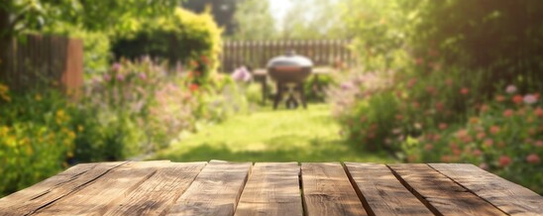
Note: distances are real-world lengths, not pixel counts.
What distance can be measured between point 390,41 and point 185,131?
441 centimetres

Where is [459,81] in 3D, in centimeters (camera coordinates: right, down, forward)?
(231, -32, 905)

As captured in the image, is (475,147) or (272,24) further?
(272,24)

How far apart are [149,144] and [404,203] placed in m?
7.50

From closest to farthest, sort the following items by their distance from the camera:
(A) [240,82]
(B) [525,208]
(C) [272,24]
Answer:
1. (B) [525,208]
2. (A) [240,82]
3. (C) [272,24]

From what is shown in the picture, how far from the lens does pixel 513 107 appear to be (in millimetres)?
7879

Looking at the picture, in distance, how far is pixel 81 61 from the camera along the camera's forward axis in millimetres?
10422

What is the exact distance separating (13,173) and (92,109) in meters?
2.97

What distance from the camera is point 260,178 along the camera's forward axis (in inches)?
112

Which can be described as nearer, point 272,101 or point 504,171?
point 504,171

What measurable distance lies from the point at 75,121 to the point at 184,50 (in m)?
6.26

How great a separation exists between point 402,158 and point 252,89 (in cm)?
956

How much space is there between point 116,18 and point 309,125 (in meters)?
4.24

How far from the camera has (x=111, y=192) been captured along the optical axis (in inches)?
99.4

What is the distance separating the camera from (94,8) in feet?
30.3

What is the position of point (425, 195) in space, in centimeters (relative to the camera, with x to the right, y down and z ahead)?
(52, 29, 246)

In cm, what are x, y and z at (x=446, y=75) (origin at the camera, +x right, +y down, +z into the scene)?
(221, -41, 926)

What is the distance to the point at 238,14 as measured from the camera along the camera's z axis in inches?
1252

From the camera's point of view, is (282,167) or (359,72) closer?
(282,167)

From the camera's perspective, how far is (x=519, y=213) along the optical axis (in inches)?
86.5

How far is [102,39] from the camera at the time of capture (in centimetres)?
1505

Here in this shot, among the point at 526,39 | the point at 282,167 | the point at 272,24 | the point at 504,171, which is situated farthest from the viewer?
the point at 272,24

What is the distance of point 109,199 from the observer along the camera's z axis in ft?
7.84
